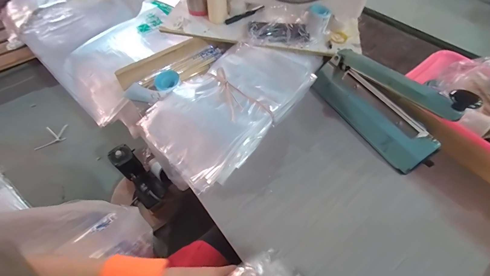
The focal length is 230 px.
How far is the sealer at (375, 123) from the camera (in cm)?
50.0
